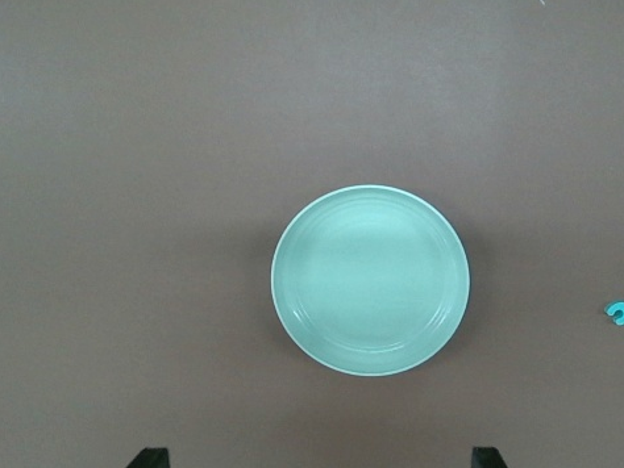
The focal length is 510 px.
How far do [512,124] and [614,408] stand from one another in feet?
1.060

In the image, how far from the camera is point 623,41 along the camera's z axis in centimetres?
45.6

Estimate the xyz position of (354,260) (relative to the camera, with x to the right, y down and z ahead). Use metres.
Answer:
(0.044, 0.028, 0.523)

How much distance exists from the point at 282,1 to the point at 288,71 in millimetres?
63

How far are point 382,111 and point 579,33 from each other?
0.194m

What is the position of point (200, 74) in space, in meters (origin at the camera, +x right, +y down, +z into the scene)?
(-0.108, -0.155, 0.518)

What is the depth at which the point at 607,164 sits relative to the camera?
47.5 cm

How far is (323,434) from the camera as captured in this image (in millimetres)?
565

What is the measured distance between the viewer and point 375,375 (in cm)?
51.5

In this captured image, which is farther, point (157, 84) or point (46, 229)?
point (46, 229)

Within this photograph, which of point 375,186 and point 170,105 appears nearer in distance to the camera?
point 375,186

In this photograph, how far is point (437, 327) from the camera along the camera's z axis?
510 millimetres

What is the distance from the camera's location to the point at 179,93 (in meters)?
0.525

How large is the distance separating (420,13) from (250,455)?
0.503 meters

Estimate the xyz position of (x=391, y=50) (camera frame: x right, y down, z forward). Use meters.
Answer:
(0.076, -0.173, 0.488)

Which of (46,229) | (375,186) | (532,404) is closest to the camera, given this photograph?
(375,186)

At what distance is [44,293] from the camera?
58.4 centimetres

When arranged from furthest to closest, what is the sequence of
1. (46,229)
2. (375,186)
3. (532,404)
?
(46,229) > (532,404) > (375,186)

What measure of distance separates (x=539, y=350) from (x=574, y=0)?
0.341m

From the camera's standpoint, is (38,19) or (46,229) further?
(46,229)

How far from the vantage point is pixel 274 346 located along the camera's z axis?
1.822 ft

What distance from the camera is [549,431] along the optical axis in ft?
1.726

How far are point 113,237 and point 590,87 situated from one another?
1.646 ft
